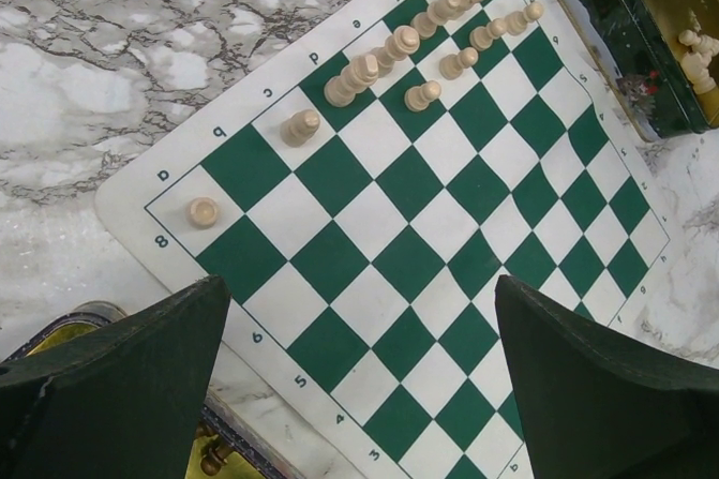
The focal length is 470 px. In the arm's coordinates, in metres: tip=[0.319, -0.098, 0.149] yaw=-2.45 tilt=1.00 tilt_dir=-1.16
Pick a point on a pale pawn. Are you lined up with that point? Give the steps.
Pale pawn: pixel (420, 95)
Where the gripper would land if lowered straight down: (278, 275)
Error right in the picture ≈ 0.086 m
Error up in the picture ≈ 0.112 m
Picture right, in the arm's axes = (cos(yaw), sin(yaw)) = (cos(-2.45), sin(-2.45)) = (-0.770, -0.638)
Picture up, in the arm's axes = (-sin(yaw), cos(yaw)) = (0.638, -0.770)
Move = error right × picture right + error up × picture up = 0.086 × (-0.770, -0.638) + 0.112 × (0.638, -0.770) = (0.005, -0.141) m
Goal = tip + move = (0.319, -0.098) + (0.005, -0.141) = (0.324, -0.239) m
Length of the move = √(0.005² + (-0.141)²) = 0.141 m
Lined up (within 0.02 m)? 0.141 ≥ 0.02, so no
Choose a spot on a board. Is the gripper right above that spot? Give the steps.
Board: pixel (379, 219)
Where the gripper would land if lowered straight down: (278, 275)
Error right in the picture ≈ 0.064 m
Error up in the picture ≈ 0.034 m
Picture right, in the arm's axes = (cos(yaw), sin(yaw)) = (cos(-2.45), sin(-2.45)) = (-0.770, -0.638)
Picture up, in the arm's axes = (-sin(yaw), cos(yaw)) = (0.638, -0.770)
Move = error right × picture right + error up × picture up = 0.064 × (-0.770, -0.638) + 0.034 × (0.638, -0.770) = (-0.028, -0.067) m
Goal = tip + move = (0.319, -0.098) + (-0.028, -0.067) = (0.291, -0.165) m
Length of the move = √((-0.028)² + (-0.067)²) = 0.073 m
Lined up (within 0.02 m)? 0.073 ≥ 0.02, so no
